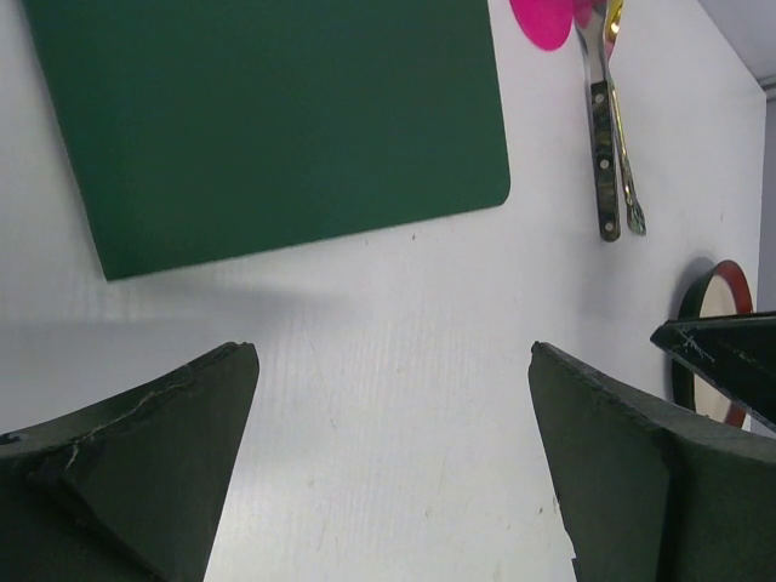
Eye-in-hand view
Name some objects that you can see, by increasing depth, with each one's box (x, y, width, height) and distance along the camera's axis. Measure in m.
- dark green cutting board: [23, 0, 486, 279]; 0.164 m
- gold spoon: [604, 0, 42, 236]; 0.393 m

